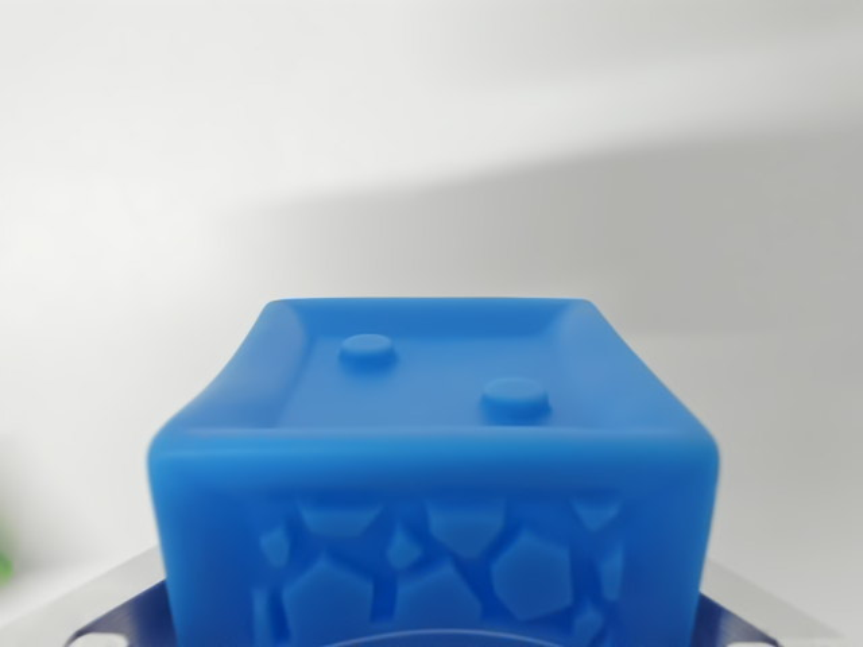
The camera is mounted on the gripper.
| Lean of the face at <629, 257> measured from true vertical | 90 deg |
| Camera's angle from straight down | 17 deg |
